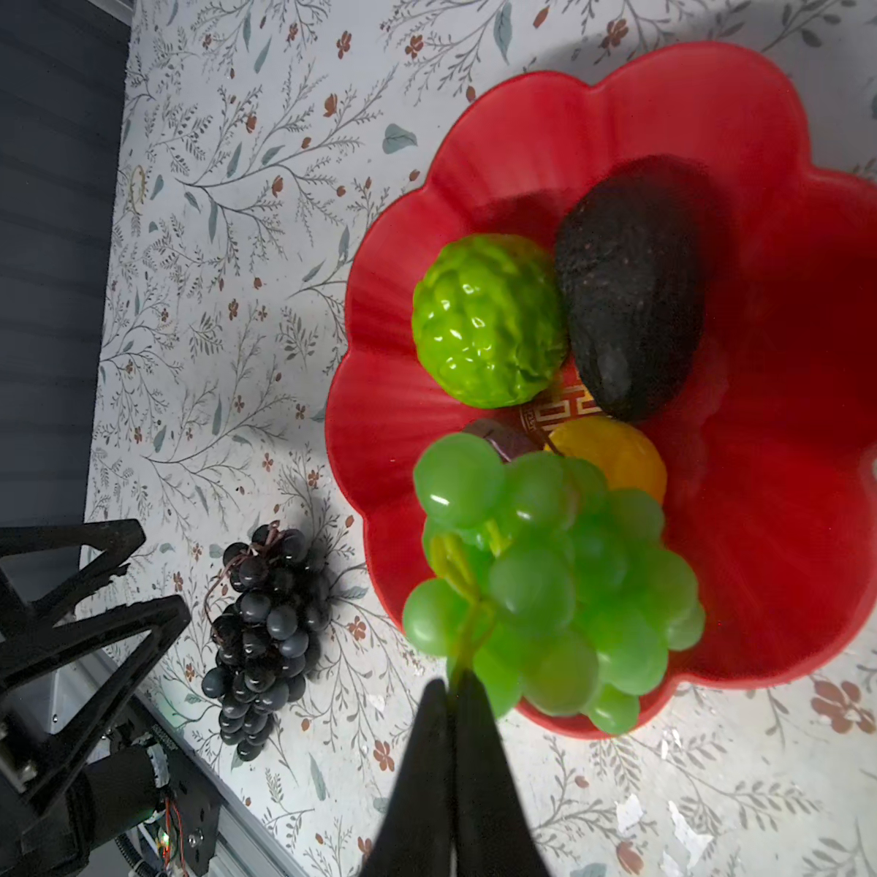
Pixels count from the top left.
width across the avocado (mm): 52
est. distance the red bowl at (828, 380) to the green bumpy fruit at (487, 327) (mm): 120
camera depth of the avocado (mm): 179
